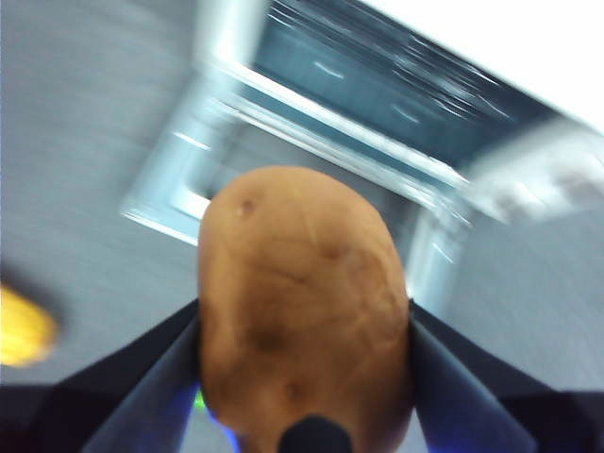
By my estimate, the brown potato at pixel column 303, row 303 is 0.092 m from the camera.
The estimated depth of the spot at pixel column 3, row 63 from the camera is 0.379 m.
The range offset of the spot at pixel column 175, row 77 beyond the spot at pixel column 276, row 323 is 0.332 m.
The estimated depth of the spot at pixel column 141, row 251 from the camera is 0.378 m.
The distance from the camera to the spot at pixel column 97, row 434 is 0.069 m.
Along the viewing axis, the spot at pixel column 55, row 176 lies beyond the spot at pixel column 316, row 284 by 0.278 m.
